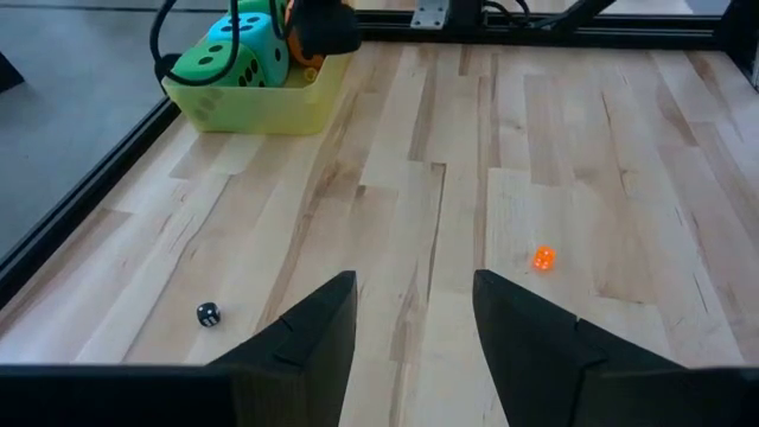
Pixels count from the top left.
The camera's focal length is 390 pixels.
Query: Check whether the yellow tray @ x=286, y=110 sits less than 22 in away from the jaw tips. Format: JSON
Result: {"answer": true}
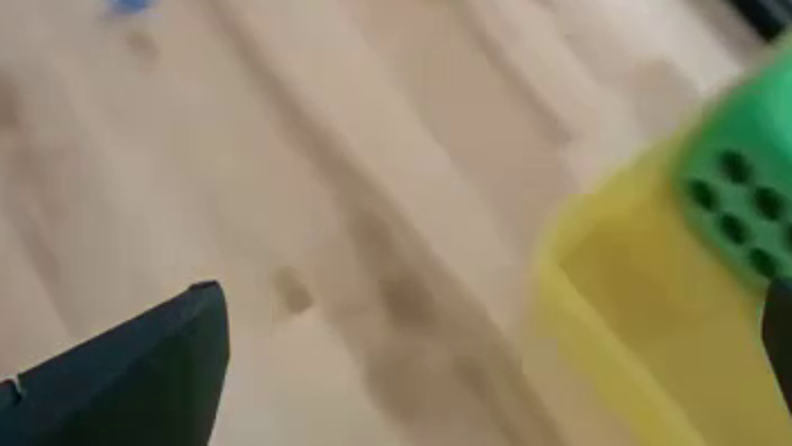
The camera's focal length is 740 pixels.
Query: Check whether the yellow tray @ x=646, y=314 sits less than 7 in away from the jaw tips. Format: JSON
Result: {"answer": false}
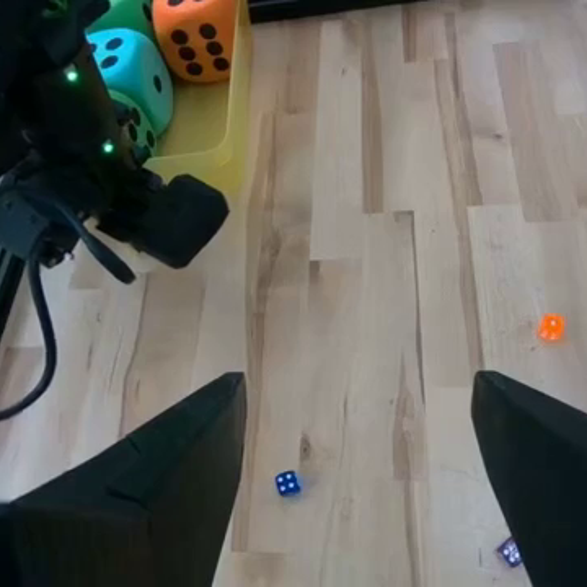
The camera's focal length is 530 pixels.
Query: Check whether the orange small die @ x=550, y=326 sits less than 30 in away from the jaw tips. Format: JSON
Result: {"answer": true}
